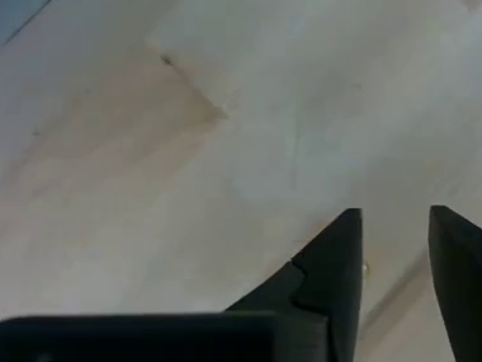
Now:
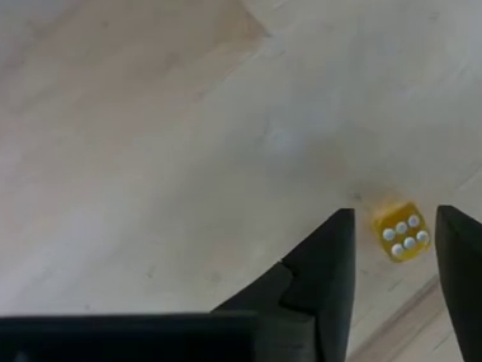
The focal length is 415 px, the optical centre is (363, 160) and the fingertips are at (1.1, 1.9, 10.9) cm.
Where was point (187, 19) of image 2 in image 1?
[158, 112]
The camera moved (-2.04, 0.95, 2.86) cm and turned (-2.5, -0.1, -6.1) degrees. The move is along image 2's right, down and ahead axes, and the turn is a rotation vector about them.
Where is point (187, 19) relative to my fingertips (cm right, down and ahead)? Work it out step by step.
Match in image 1: (158, 112)
Lens distortion: small
With the camera's turn undone = (158, 112) rotated by (2.5, 0.1, 6.1) degrees = (165, 72)
Shift in y = 72 - 19 = 53 px
Pixels from centre = 72 - 160 = -88 px
Depth = (focal length × move down - pixels from centre × move ahead) / shift = (415 × 0.95 - (-88) × 2.86) / 53 = (394.25 - (-251.68)) / 53 = 645.93 / 53 = 12.2 cm
Right of the camera = (x - centre x) × depth / focal length = (187 - 363) × 12.2 / 415 = -5.2 cm
Down from the camera = (y - centre y) × depth / focal length = (19 - 160) × 12.2 / 415 = -4.1 cm
Offset = (right, down, depth) - fingertips = (-5.2, -4.1, 12.2) - (1.1, 1.9, 10.9) = (-6.3, -6.0, 1.3) cm
Is that point where the fingertips would close? no
